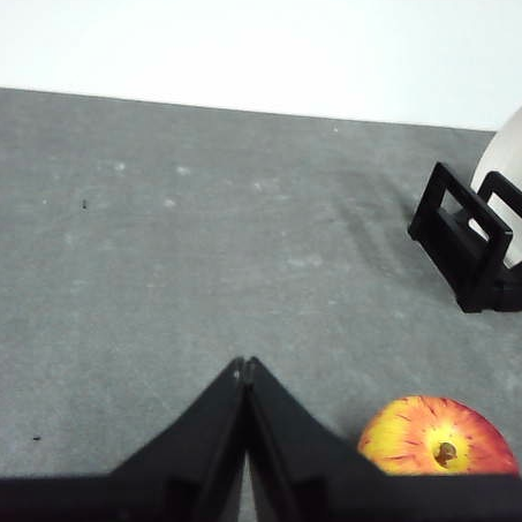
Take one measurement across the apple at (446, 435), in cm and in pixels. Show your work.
Real span: about 6.5 cm
Endpoints: (361, 435), (501, 435)
Apparent span = 501 - 361 = 140 px
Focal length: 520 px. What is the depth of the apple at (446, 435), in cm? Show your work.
Distance from the camera = focal length * real span / apparent span = 520 * 6.5 / 140 = 24.1 cm
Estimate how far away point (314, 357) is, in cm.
36.4
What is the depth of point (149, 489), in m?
0.06
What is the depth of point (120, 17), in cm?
64.1
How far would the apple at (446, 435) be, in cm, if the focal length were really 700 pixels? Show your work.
Distance from the camera = focal length * real span / apparent span = 700 * 6.5 / 140 = 32.5 cm
